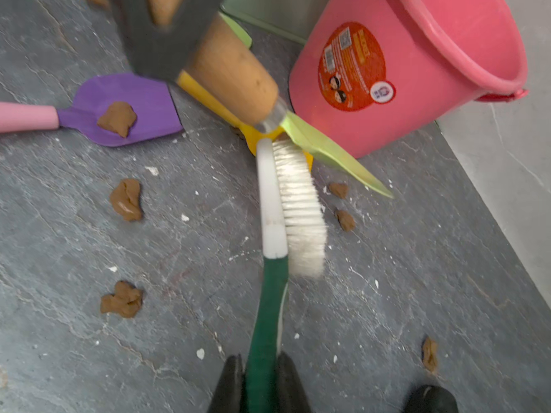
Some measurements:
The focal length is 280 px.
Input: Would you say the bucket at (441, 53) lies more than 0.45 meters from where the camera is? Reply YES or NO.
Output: NO
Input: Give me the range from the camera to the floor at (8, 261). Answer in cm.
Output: 19.2 centimeters
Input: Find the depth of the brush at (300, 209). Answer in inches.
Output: 4.8 inches
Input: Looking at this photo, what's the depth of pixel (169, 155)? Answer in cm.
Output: 27.5 centimeters
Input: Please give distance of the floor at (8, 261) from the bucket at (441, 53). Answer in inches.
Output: 14.0 inches
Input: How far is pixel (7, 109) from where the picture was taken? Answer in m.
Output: 0.195 meters
